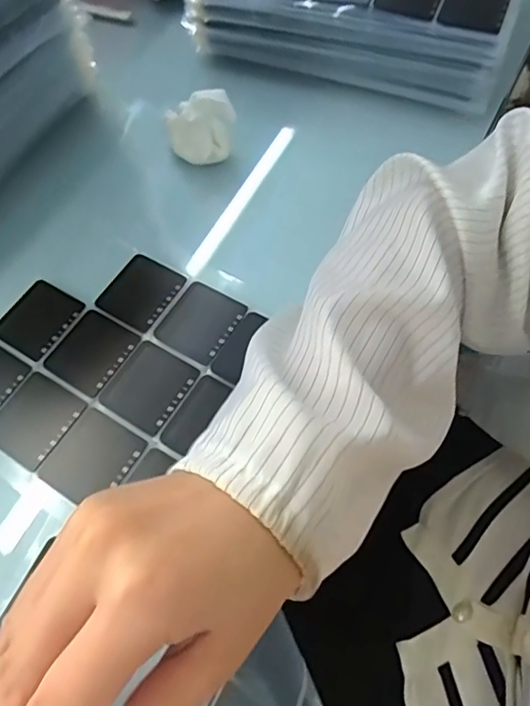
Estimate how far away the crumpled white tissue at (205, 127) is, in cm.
43.0
